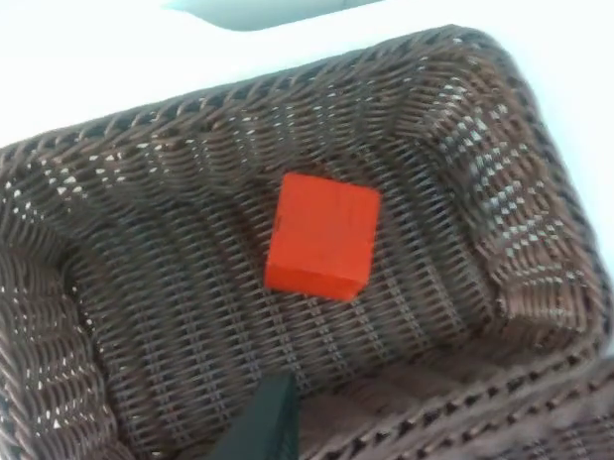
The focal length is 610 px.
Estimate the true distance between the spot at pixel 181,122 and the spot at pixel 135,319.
10.8 cm

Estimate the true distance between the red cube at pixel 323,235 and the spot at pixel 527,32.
23.0 cm

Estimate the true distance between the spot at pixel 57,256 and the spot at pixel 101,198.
4.1 cm

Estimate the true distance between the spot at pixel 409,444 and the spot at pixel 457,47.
20.5 cm

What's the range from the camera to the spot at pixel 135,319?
32.4 cm

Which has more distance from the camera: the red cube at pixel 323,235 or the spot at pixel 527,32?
the spot at pixel 527,32

